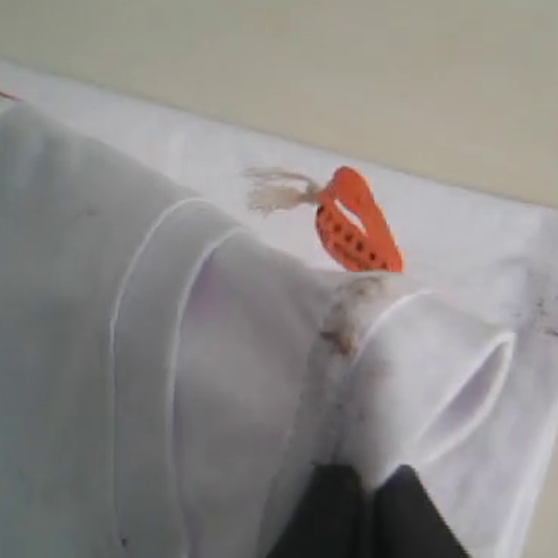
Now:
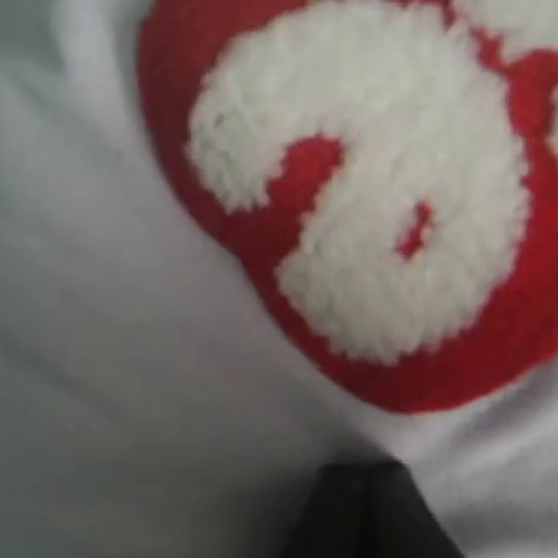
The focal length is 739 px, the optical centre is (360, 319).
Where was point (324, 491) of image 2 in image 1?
on the gripper
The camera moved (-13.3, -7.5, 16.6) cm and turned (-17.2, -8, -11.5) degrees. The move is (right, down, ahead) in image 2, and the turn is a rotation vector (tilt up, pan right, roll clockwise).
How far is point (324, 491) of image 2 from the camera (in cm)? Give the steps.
Match in image 1: it moves with the camera, so can't triangulate
Depth by eye ≈ 10.6 cm
